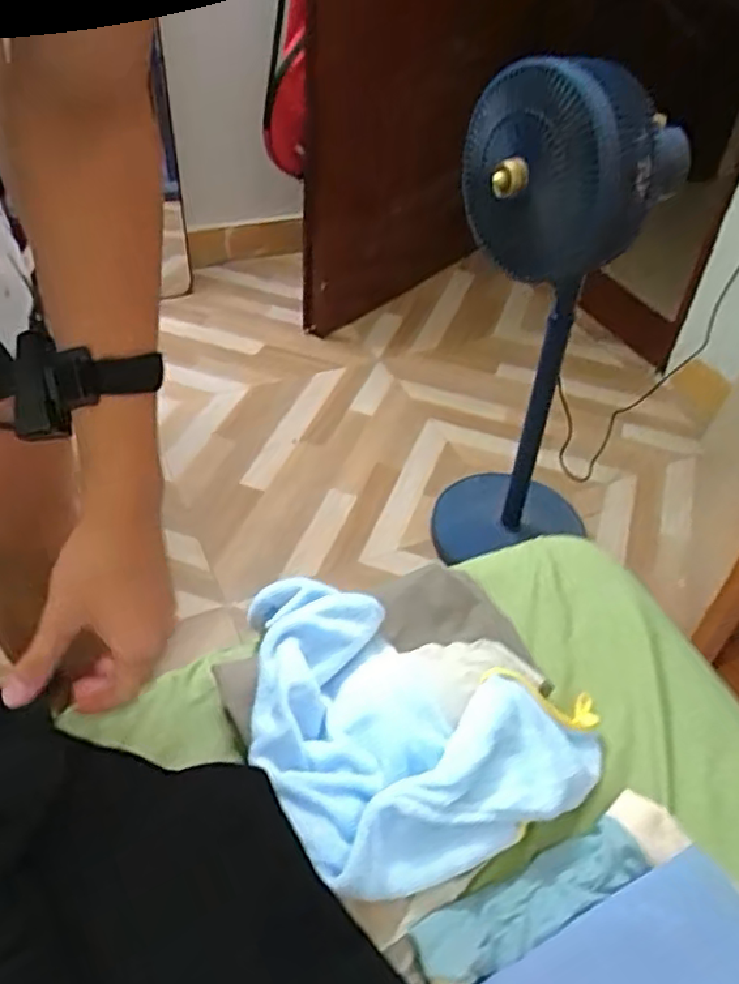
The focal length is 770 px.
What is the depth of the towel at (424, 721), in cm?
61.3
